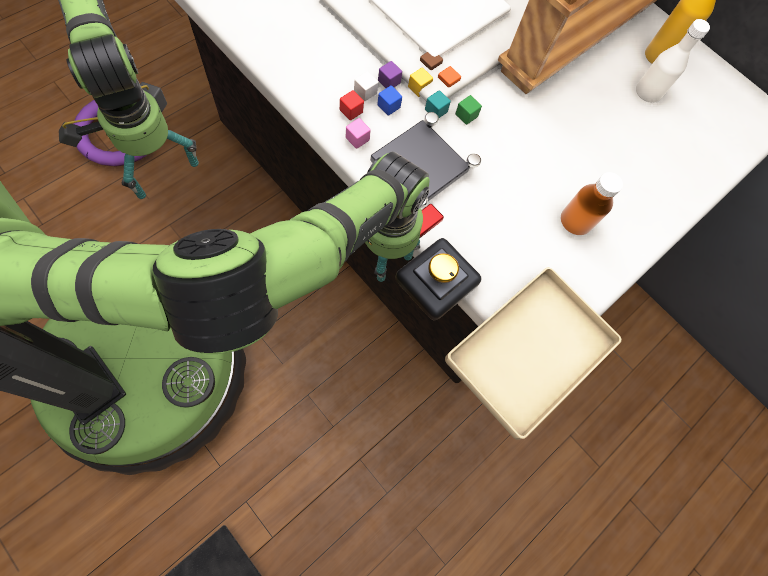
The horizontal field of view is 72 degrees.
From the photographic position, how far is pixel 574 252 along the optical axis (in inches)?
39.05

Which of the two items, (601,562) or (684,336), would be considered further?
(684,336)

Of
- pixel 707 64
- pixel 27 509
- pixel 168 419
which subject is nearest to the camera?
pixel 707 64

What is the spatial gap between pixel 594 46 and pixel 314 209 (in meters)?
0.986

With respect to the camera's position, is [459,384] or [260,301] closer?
[260,301]

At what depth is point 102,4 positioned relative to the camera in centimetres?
70.2

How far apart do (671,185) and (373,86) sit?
2.088ft

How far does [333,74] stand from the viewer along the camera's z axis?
1.089m

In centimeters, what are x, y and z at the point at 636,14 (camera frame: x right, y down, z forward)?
(56.9, -61.6, 118.2)

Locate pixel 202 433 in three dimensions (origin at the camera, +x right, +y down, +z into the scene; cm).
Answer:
(-51.2, 41.1, 148.0)

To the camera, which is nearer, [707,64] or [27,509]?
[707,64]

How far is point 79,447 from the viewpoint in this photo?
52.81 inches

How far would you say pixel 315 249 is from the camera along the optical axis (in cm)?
46.2

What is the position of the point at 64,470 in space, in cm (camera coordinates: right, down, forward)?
(-94.0, 53.7, 154.2)

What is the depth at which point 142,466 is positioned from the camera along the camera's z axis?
4.724ft

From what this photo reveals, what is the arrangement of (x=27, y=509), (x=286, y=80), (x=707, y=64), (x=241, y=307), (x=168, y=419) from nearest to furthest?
(x=241, y=307) → (x=286, y=80) → (x=707, y=64) → (x=168, y=419) → (x=27, y=509)

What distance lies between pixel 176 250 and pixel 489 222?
0.696 meters

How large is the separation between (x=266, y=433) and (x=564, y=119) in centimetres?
121.7

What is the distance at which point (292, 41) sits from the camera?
1110mm

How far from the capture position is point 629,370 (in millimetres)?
1807

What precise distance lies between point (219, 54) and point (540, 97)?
96.4 centimetres

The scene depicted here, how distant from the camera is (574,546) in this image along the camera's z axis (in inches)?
62.72

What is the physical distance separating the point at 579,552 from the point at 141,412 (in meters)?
1.337
